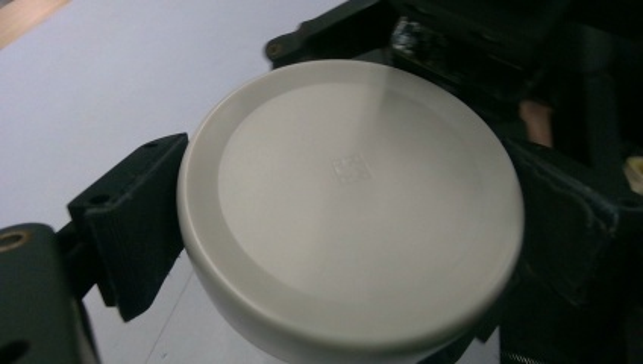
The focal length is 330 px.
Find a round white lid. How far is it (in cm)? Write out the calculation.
Position in the image: (352, 211)
Opposite edges: (178, 212), (522, 212)
Apparent size = 522 - 178 = 344 px
Physical size: about 8.2 cm
Distance = focal length * physical size / apparent size = 330 * 8.2 / 344 = 7.9 cm
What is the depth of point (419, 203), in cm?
8.1
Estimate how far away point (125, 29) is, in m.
0.369
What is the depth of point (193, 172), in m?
0.081
